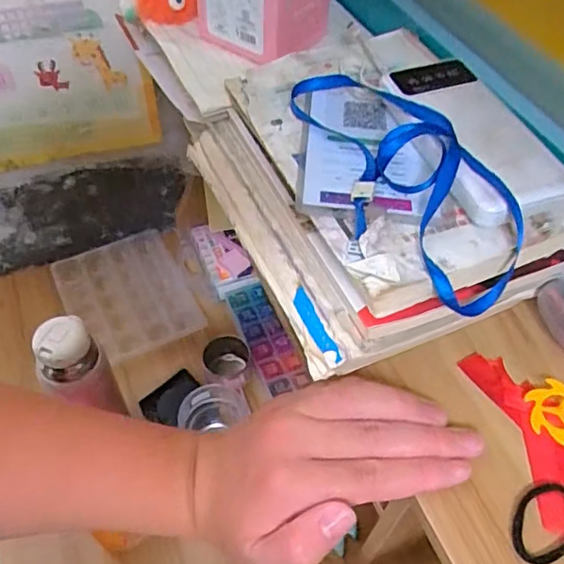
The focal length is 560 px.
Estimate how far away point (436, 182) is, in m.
0.329
